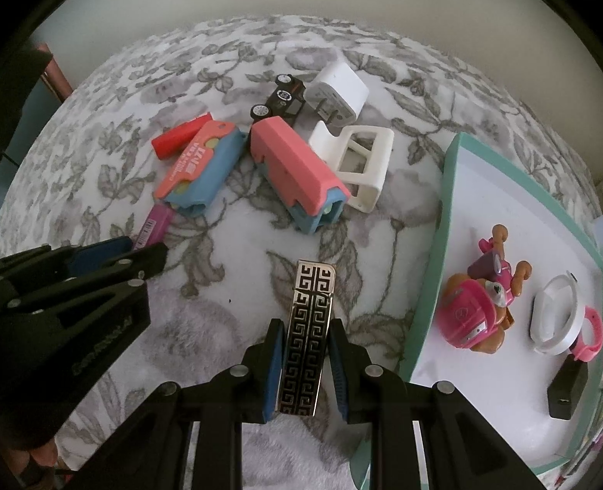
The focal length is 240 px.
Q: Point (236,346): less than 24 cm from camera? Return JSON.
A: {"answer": true}
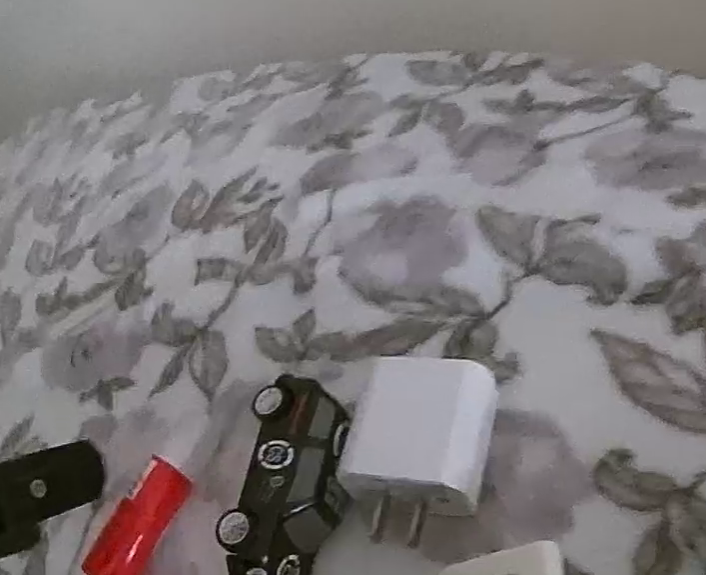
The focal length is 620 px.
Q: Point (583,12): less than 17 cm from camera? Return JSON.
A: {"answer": false}
